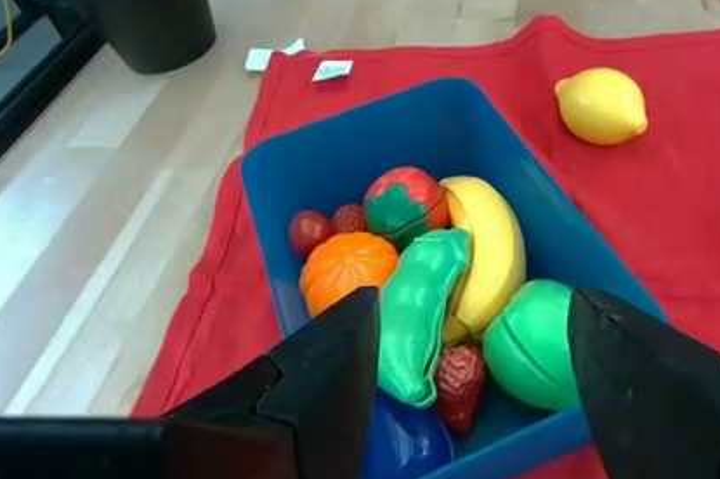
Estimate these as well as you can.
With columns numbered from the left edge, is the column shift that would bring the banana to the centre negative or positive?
Negative
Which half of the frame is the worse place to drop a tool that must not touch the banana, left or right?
Right
